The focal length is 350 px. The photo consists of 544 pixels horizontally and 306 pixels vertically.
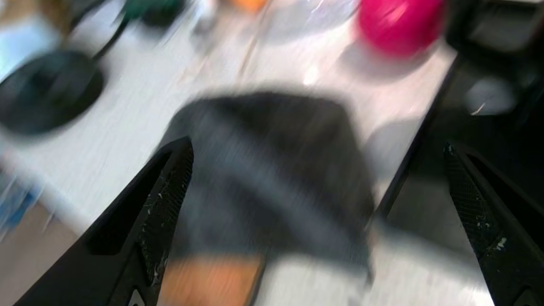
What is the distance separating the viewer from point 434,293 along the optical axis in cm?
19.7

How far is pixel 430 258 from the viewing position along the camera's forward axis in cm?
20.9

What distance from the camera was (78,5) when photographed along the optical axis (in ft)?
1.66

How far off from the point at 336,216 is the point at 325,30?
0.728 feet

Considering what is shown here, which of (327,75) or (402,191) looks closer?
(402,191)

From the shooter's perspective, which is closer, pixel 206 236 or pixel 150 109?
pixel 206 236

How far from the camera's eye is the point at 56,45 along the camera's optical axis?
0.43 meters

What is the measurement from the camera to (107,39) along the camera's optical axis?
17.74 inches

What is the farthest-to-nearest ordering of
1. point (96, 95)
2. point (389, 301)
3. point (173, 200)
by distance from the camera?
point (96, 95) > point (389, 301) > point (173, 200)

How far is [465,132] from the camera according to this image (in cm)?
24.7

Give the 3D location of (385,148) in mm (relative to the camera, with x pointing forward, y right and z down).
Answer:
(260, 87, -3)

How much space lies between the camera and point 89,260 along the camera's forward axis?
0.08m

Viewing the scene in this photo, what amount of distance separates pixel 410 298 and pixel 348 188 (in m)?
0.08

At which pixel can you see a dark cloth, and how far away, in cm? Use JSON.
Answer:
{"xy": [274, 167], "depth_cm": 21.9}

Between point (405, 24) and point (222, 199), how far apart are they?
0.19 meters

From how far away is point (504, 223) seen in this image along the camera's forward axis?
0.272ft

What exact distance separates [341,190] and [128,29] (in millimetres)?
366

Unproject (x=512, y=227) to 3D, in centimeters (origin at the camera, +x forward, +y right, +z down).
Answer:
(8.0, 5.9, 1.8)
